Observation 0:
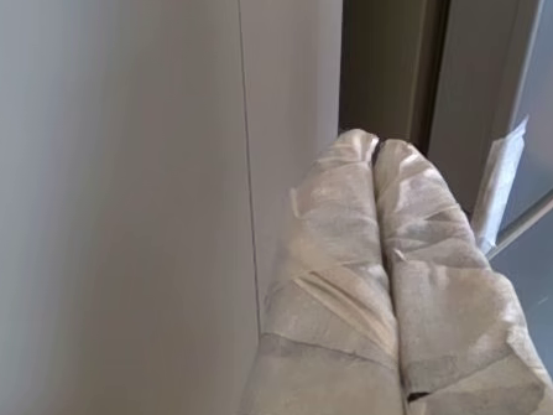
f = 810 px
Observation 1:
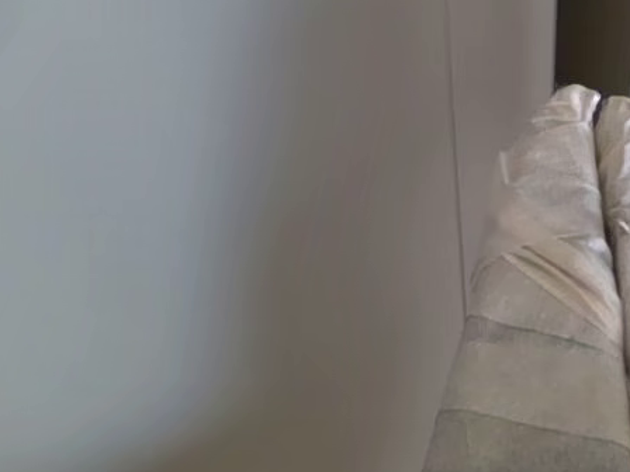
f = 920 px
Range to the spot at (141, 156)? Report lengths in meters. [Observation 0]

Around 0.367 meters

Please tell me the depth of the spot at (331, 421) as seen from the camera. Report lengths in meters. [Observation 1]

Around 0.503 meters

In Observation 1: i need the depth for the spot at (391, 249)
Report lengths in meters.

Around 0.445 meters

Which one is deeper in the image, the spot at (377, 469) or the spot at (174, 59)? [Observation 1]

The spot at (377, 469)

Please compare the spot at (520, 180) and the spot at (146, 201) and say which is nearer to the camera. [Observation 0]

The spot at (146, 201)

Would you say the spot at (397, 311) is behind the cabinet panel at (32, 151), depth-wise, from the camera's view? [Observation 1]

Yes

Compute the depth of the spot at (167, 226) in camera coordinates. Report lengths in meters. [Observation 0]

Around 0.405 meters

